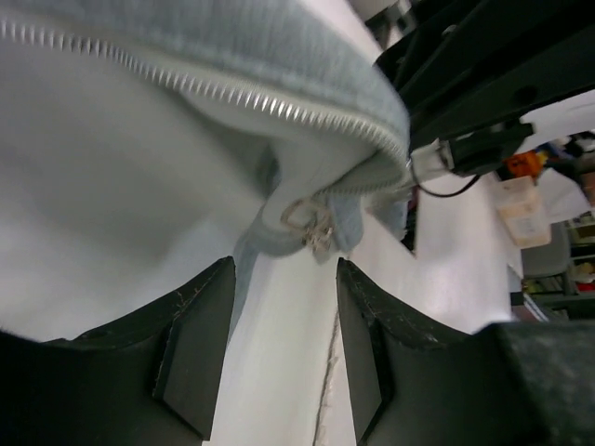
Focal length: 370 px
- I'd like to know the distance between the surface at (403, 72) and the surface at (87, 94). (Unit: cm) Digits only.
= 19.8
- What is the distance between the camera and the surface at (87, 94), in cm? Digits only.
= 23.4
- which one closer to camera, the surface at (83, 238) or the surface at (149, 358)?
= surface at (149, 358)
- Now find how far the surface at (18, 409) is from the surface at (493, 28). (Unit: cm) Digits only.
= 17.1
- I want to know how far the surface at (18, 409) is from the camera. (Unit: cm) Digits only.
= 4.1
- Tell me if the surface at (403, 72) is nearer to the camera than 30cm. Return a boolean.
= True
